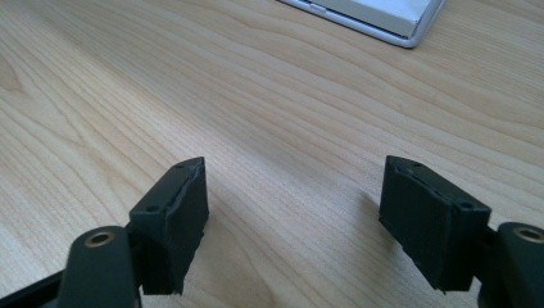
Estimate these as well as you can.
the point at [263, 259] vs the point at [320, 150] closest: the point at [263, 259]
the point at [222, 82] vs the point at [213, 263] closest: the point at [213, 263]
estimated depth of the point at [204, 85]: 5.4 inches
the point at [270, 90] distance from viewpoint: 5.3 inches
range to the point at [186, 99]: 5.2 inches
